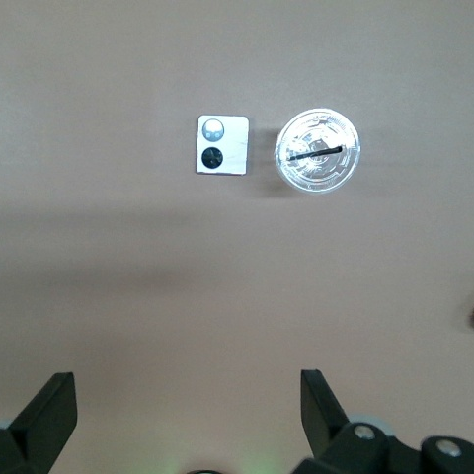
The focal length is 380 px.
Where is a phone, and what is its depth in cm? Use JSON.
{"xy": [221, 145], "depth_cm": 57.3}
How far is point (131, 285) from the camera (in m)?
0.63
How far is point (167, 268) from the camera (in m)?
0.62
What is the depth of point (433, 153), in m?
0.57
